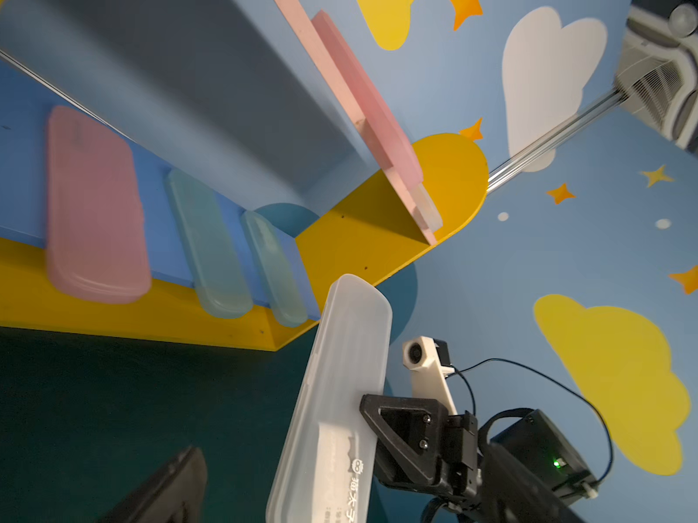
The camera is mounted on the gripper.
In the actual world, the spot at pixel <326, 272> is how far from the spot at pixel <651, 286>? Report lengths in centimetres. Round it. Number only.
67

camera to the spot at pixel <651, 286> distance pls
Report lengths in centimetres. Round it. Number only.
61

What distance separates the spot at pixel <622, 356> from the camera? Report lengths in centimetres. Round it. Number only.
59

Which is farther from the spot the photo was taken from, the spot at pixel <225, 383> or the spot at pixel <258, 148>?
spot at pixel <258, 148>

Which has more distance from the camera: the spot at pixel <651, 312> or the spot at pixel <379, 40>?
spot at pixel <651, 312>

